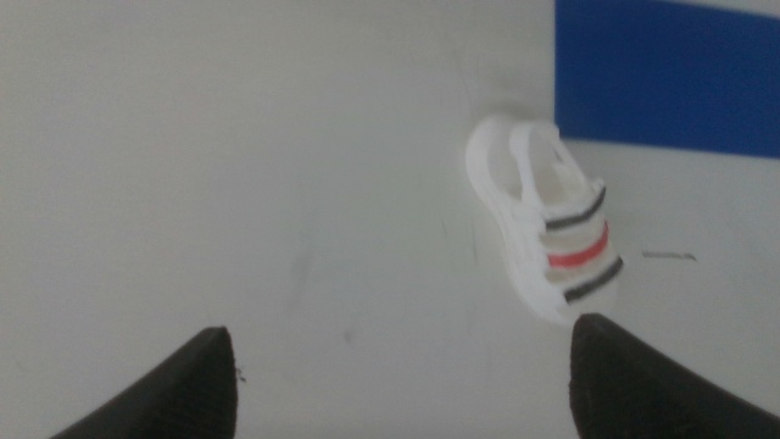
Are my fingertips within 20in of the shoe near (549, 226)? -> yes
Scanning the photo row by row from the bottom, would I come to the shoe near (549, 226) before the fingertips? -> no
